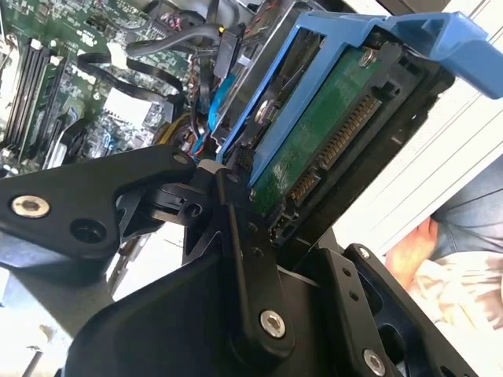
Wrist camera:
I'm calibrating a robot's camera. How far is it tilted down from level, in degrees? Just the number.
56
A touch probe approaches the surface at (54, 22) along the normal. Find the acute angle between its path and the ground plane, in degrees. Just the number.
86
